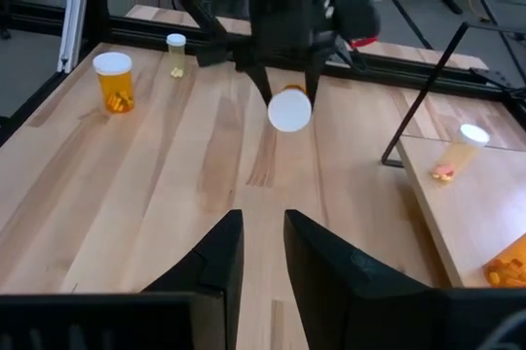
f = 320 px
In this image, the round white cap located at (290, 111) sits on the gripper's right.
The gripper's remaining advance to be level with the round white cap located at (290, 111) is 23.9 cm.
